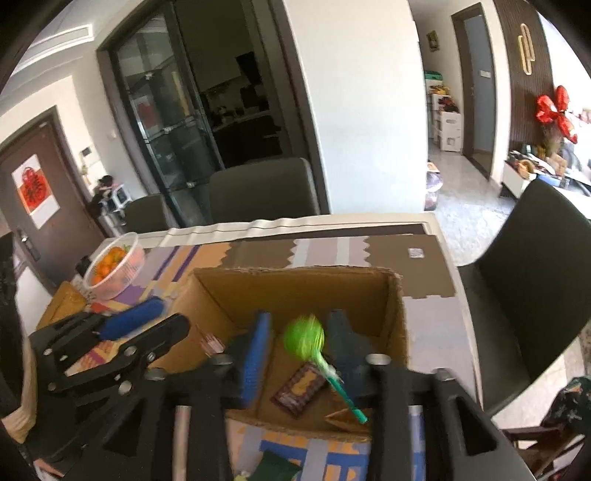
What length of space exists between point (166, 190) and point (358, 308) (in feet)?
6.587

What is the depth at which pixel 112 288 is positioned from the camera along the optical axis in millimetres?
491

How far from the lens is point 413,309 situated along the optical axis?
1.048 ft

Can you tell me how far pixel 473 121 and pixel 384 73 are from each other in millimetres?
2484

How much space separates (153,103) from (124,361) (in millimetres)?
1929

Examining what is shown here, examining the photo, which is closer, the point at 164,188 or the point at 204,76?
the point at 164,188

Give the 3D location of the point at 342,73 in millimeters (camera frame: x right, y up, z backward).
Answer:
(212, 878, -835)

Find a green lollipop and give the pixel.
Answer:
(305, 339)

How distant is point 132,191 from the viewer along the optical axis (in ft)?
5.496

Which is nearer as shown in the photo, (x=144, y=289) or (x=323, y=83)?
(x=144, y=289)

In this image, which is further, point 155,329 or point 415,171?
point 415,171

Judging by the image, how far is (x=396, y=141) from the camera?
102.5 centimetres

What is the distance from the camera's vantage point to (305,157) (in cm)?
137.7

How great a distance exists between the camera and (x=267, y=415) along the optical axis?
24.5 centimetres

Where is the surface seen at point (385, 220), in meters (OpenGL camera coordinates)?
(0.201, 0.079, -0.499)

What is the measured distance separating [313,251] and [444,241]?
0.926 feet

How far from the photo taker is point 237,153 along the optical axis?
321.6 centimetres

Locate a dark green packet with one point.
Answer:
[277,466]

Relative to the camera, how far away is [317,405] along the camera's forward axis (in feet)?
0.798
